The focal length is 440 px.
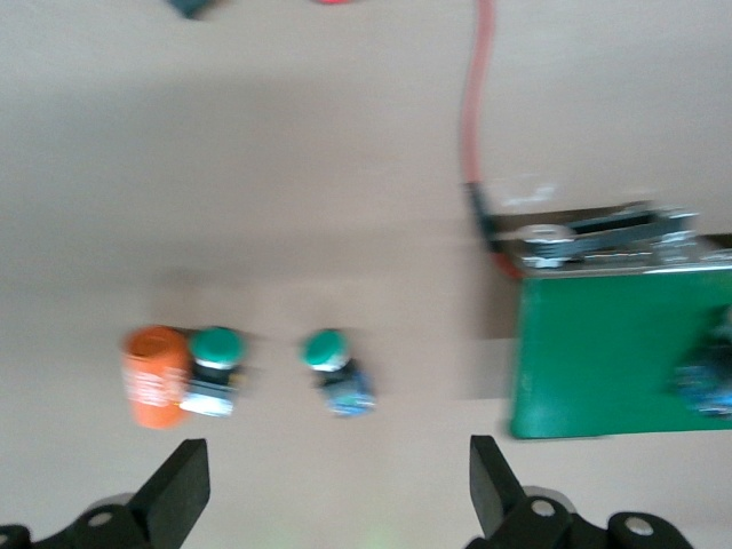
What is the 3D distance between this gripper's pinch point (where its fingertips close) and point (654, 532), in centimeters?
10.1

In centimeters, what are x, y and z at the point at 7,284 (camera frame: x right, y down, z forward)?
(-29.9, 0.4, 36.3)

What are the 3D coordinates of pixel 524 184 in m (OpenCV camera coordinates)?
(0.115, -0.070, 0.327)

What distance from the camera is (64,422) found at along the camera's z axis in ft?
1.438

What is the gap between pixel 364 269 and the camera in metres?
0.361

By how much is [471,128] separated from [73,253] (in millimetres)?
322

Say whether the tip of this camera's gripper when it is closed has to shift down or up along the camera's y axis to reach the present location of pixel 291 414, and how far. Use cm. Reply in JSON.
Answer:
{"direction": "down", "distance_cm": 7.1}

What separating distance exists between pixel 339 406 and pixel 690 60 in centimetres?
36.6

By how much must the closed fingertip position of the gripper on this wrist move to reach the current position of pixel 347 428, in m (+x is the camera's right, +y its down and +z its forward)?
(-0.012, 0.088, 0.283)

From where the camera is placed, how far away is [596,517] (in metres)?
0.519

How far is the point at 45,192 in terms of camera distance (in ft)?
1.071

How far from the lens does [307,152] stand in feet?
1.034

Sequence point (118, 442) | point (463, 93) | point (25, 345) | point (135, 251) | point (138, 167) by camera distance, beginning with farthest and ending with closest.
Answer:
point (118, 442)
point (25, 345)
point (135, 251)
point (138, 167)
point (463, 93)

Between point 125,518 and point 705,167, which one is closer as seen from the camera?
point 125,518

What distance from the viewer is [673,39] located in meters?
0.283

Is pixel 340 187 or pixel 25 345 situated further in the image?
pixel 25 345

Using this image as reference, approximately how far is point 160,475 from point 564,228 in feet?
0.889

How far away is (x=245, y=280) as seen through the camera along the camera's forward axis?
1.197 ft

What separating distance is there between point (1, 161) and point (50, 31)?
0.337 feet

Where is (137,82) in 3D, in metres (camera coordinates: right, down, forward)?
(-0.154, -0.131, 0.291)

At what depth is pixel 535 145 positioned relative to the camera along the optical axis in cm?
31.4

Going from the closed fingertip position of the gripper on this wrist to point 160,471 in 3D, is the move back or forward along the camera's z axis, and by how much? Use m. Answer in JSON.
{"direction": "back", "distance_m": 0.039}

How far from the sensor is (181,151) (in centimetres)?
31.4

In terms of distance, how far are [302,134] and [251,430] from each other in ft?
0.982

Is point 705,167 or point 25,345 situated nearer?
point 705,167

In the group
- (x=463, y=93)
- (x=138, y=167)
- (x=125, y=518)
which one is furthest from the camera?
(x=138, y=167)

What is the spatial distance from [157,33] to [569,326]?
33.3cm
